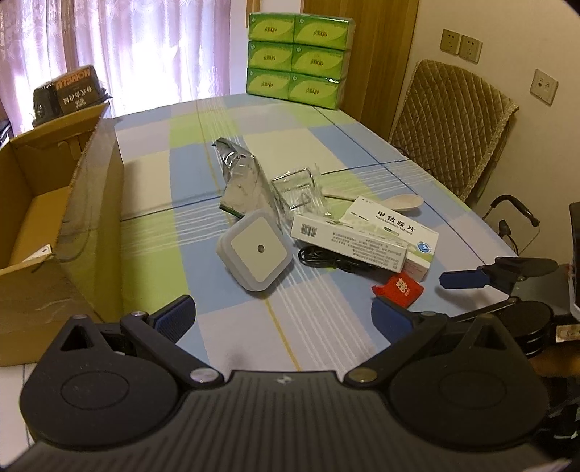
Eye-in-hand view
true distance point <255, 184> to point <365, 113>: 859 mm
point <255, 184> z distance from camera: 314 mm
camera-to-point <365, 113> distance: 974 mm
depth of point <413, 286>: 259 mm
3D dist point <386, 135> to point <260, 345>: 1122 mm
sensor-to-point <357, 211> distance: 330 mm
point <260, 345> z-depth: 225 mm
